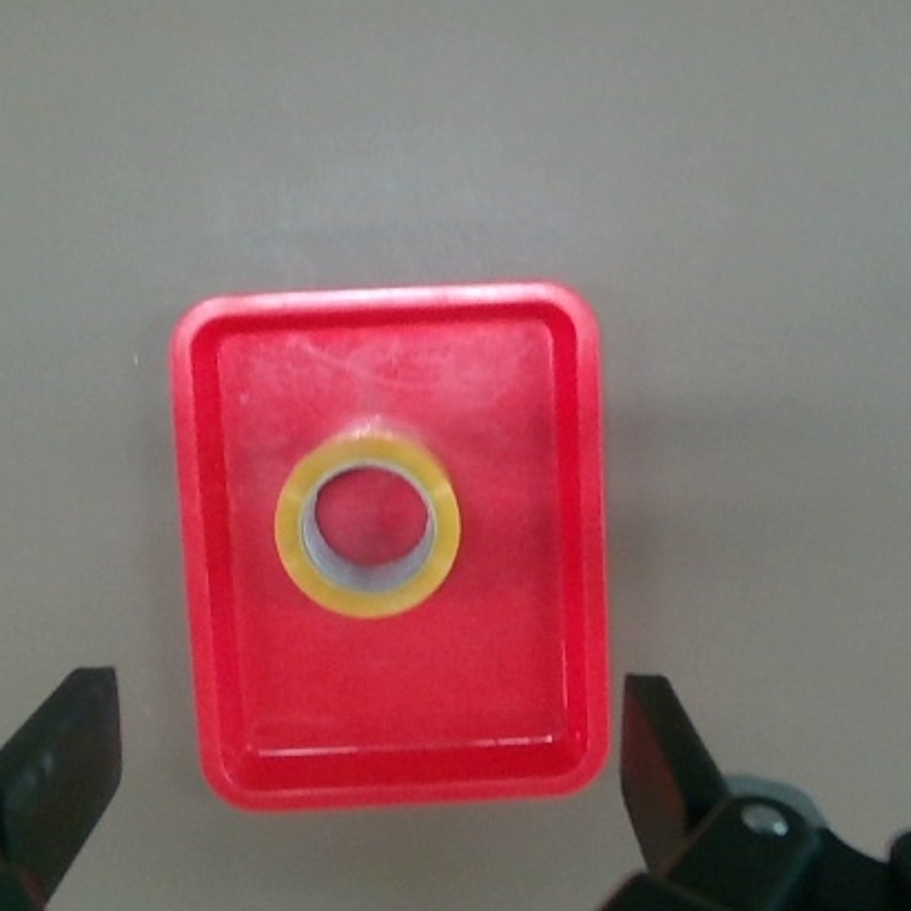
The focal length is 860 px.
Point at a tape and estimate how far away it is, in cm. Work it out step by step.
Position in the image: (364, 590)
Edge pixels: (275, 525), (459, 525)
Size in pixels = 459 − 275 = 184 px
Physical size ≈ 11.1 cm
Depth = focal length × physical size ÷ size in pixels = 860 × 11.1 ÷ 184 = 51.9 cm
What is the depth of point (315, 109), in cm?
54.8
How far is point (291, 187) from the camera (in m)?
0.552
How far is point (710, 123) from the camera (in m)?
0.551
